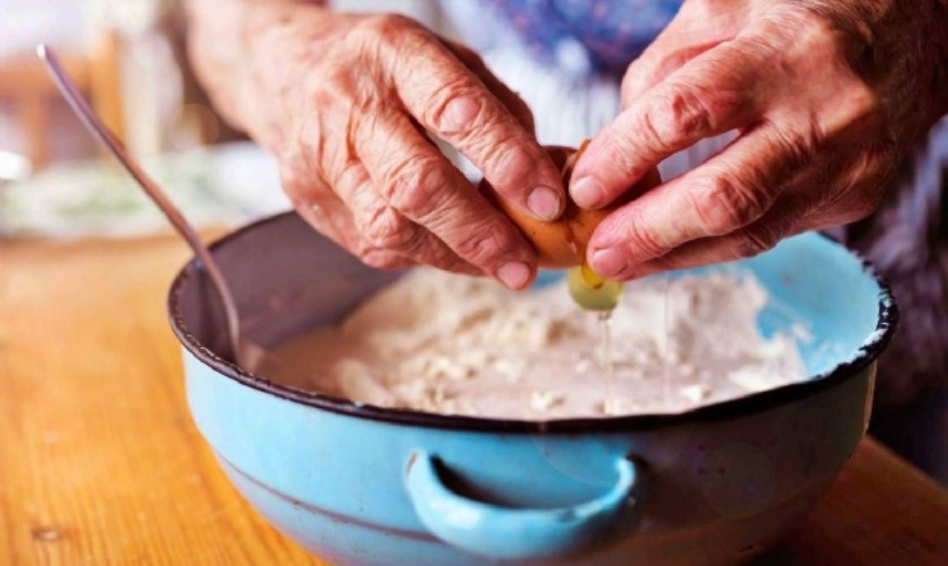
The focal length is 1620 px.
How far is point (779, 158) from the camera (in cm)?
48.7
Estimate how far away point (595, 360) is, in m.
0.628
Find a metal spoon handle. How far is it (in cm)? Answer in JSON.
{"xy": [147, 185], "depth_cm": 59.7}
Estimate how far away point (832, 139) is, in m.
0.493
